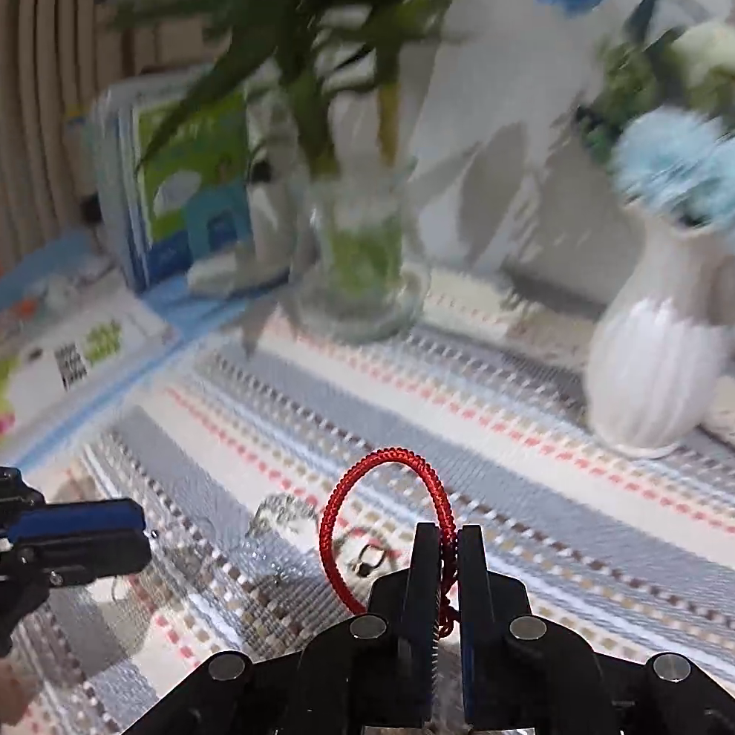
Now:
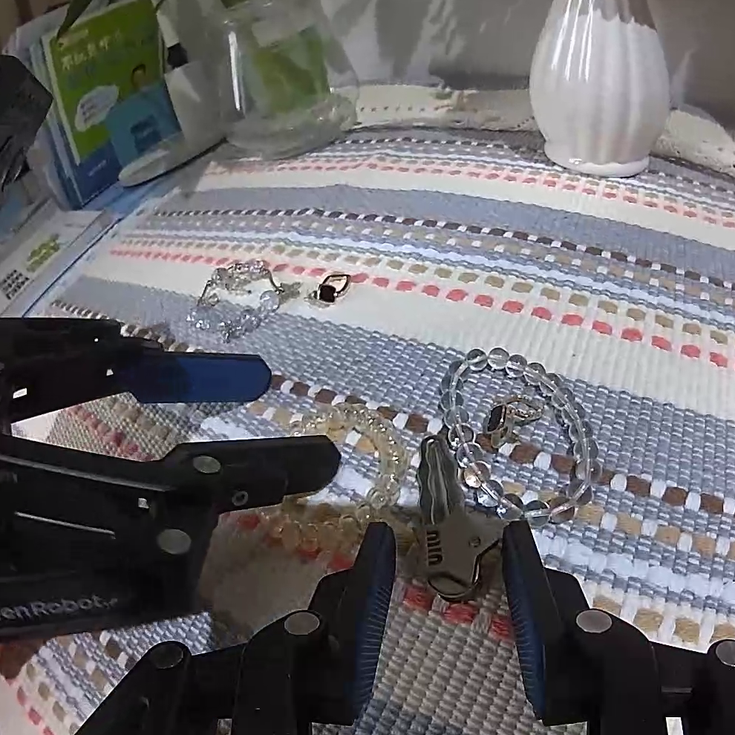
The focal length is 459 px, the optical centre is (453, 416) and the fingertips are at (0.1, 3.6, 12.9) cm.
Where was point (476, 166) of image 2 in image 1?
[520, 422]
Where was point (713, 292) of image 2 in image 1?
[684, 621]
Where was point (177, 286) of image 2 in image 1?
[232, 486]
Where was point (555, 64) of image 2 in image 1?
[616, 354]
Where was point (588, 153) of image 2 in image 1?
[625, 437]
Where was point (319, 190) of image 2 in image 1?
[372, 411]
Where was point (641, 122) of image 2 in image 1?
[682, 417]
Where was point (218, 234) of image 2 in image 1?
[273, 432]
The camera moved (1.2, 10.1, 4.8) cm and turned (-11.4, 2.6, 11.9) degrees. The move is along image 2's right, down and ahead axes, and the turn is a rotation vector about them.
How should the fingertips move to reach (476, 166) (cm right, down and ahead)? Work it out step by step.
Match in image 1: (520, 422)
Lens distortion: too large to triangulate
Depth: about 28.0 cm
Right of the camera: about 1.6 cm
Down from the camera: about -17.1 cm
Offset = (right, down, depth) - fingertips = (1.6, -17.1, 28.0) - (0.1, 3.6, 12.9) = (1.5, -20.7, 15.1) cm
Would closing now pinch that exact spot? no
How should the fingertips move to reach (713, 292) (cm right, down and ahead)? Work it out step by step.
Match in image 1: (684, 621)
Lens distortion: too large to triangulate
Depth: about 18.8 cm
Right of the camera: about 12.4 cm
Down from the camera: about -5.9 cm
Offset = (right, down, depth) - fingertips = (12.4, -5.9, 18.8) - (0.1, 3.6, 12.9) = (12.3, -9.5, 5.9) cm
Would closing now pinch that exact spot? no
